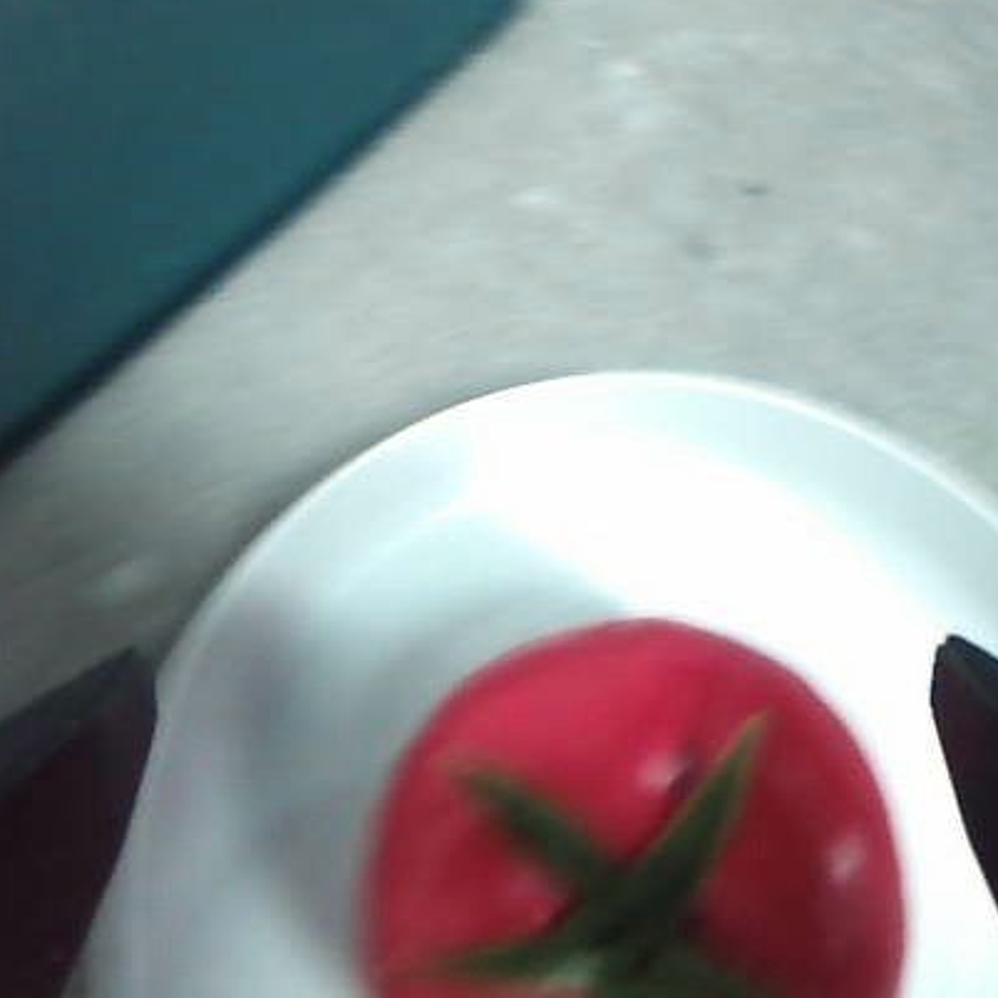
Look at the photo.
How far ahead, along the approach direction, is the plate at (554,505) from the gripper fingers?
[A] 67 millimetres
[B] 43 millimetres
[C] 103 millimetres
[C]
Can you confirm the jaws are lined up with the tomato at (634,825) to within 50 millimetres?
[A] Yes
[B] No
[A]
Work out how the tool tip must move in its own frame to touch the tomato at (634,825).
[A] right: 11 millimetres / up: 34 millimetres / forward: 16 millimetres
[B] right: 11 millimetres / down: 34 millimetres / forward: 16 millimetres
[B]
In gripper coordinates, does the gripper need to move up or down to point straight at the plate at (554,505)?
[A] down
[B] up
[A]
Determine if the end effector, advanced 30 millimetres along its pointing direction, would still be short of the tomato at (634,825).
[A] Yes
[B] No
[B]
